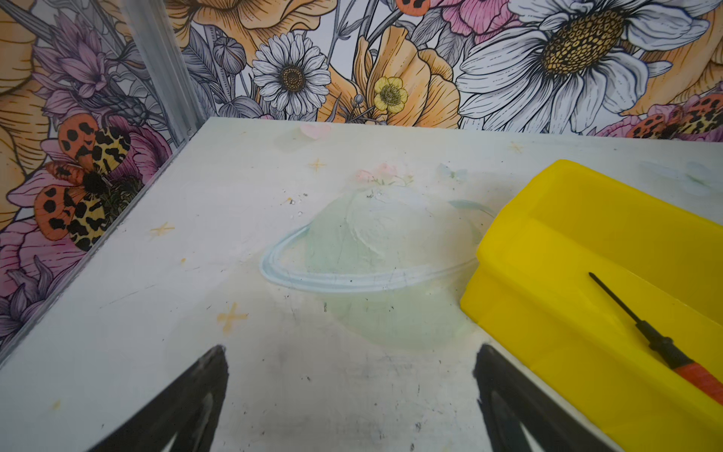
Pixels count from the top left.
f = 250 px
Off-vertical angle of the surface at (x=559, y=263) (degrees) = 88
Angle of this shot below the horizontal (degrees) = 47
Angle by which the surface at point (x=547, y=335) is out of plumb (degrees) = 4
